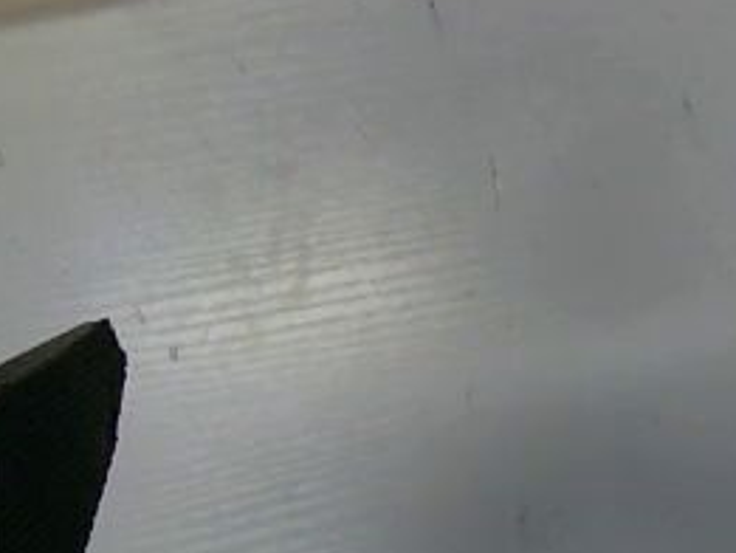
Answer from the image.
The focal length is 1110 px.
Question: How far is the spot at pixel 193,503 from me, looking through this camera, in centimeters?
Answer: It's about 33.8 cm away.

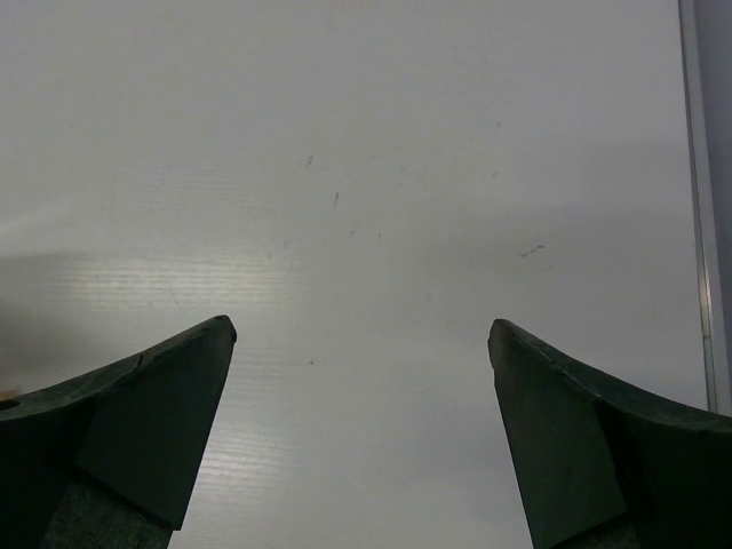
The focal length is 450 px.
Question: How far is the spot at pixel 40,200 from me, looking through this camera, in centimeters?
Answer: It's about 34.6 cm away.

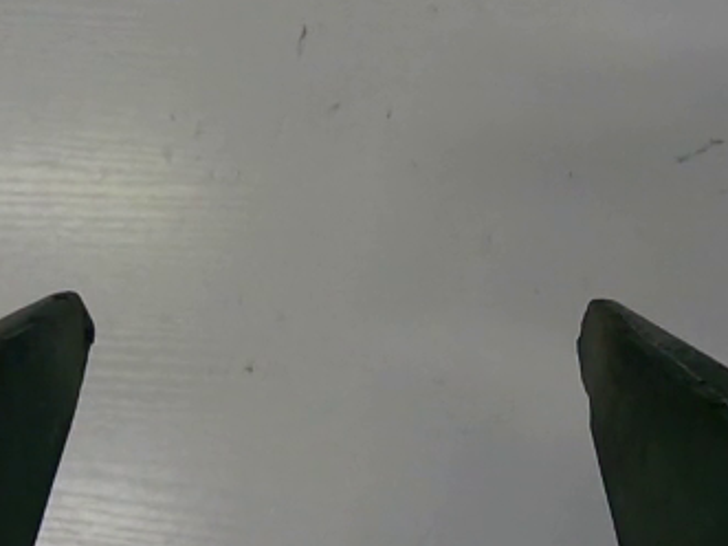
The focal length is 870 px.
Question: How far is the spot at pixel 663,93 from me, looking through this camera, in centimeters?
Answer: It's about 31.0 cm away.

